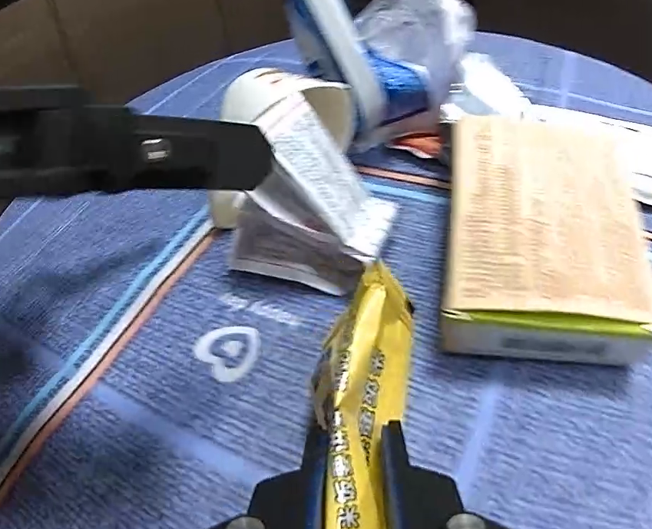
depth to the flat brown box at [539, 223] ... 6.2 inches
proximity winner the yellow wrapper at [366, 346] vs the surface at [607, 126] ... the yellow wrapper at [366, 346]
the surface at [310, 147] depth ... 7.2 inches
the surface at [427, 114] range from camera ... 10.0 inches
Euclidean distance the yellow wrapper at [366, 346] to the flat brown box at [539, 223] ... 3.3 inches
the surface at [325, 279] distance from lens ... 7.6 inches
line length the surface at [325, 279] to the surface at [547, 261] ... 3.5 inches
